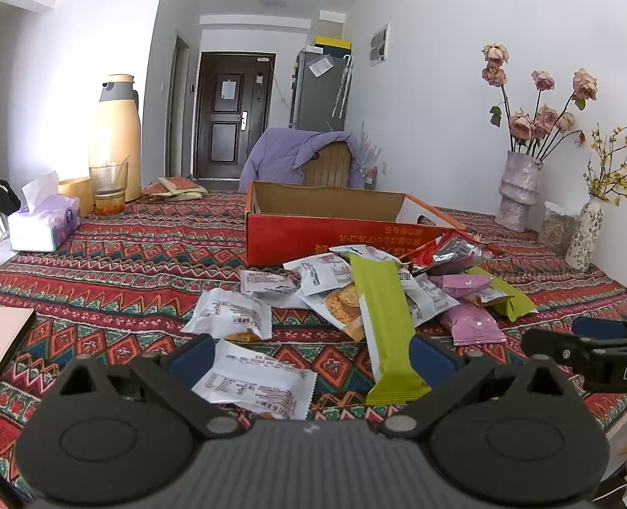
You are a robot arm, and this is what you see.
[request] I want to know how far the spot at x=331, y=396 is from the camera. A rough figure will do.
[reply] 21 centimeters
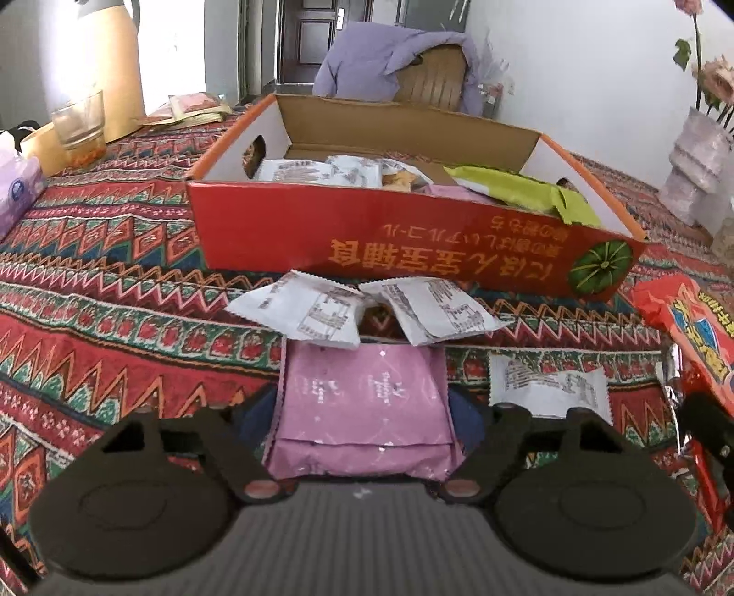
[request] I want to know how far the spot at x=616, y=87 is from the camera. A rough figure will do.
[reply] 71 centimeters
